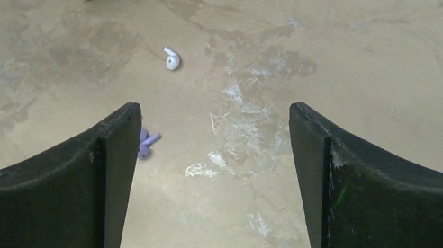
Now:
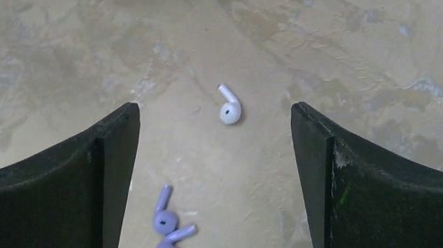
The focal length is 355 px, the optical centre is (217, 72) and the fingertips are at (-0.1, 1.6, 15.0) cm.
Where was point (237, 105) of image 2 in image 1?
[176, 57]
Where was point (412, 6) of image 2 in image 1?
out of view
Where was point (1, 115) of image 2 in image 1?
[18, 100]
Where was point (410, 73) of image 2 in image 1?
[280, 17]
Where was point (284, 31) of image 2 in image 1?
[202, 8]
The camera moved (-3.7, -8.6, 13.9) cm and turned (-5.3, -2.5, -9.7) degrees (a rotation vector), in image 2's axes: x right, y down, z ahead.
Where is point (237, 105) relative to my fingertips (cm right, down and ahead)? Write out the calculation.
In image 1: (176, 57)
Lens distortion: small
Without the rotation = (176, 57) rotated by (5.3, 2.5, 9.7) degrees = (197, 19)
Shift in y = 19 - 105 = -86 px
Pixels from centre = 19 - 72 = -53 px
Depth = (focal length * move down - pixels from centre * move ahead) / shift = (355 * (-8.6) - (-53) * 13.9) / (-86) = (-3053 - (-736.7)) / (-86) = -2316.3 / (-86) = 26.9 cm
Right of the camera = (x - centre x) * depth / focal length = (237 - 217) * 26.9 / 355 = 1.5 cm
Down from the camera = (y - centre y) * depth / focal length = (105 - 72) * 26.9 / 355 = 2.5 cm
From the fingertips = (right, down, depth) - fingertips = (1.5, 2.5, 26.9) - (-0.1, 1.6, 15.0) = (1.6, 0.9, 11.9) cm
Would the fingertips close on that exact spot? no
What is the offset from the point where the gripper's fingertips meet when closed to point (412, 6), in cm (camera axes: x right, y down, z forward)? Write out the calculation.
In image 1: out of view, so can't triangulate
Estimated depth: about 27.2 cm
Right of the camera: about 15.1 cm
Down from the camera: about -5.1 cm
From the fingertips = (right, down, depth) - fingertips = (15.1, -5.1, 27.2) - (-0.1, 1.6, 15.0) = (15.2, -6.7, 12.2) cm
Would the fingertips close on that exact spot? no
